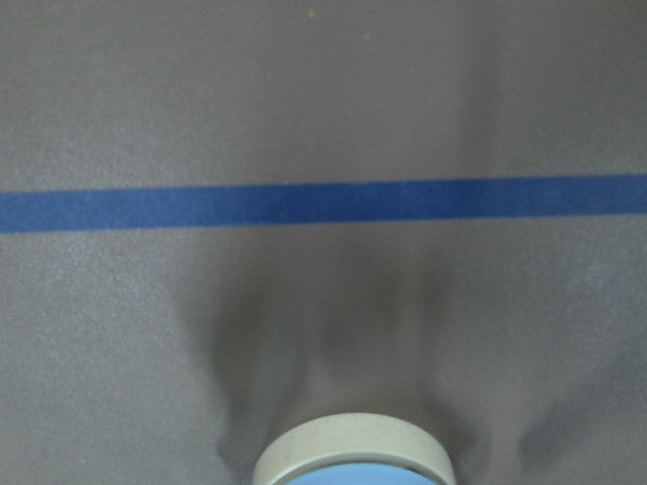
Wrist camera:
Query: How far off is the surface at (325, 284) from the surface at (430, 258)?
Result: 2.9cm
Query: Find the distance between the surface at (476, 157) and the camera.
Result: 11.4cm
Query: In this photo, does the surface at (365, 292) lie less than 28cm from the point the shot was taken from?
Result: yes
